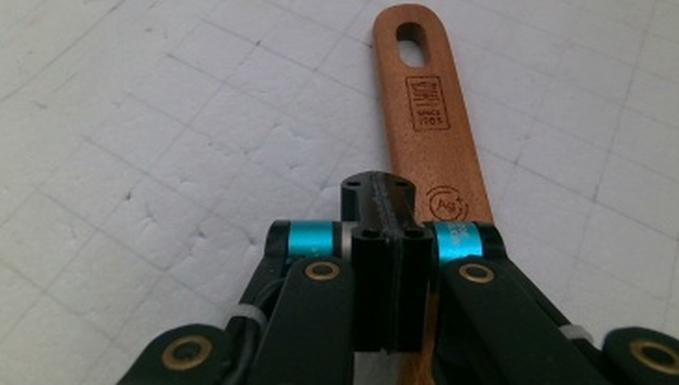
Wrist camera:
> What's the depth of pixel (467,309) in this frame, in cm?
About 5.7 centimeters.
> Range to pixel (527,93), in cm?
About 13.6 centimeters.
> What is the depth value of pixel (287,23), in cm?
About 14.6 centimeters.
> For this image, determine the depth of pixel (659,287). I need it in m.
About 0.110 meters.
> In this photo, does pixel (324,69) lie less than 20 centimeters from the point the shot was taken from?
Yes.
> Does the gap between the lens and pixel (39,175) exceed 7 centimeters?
Yes.
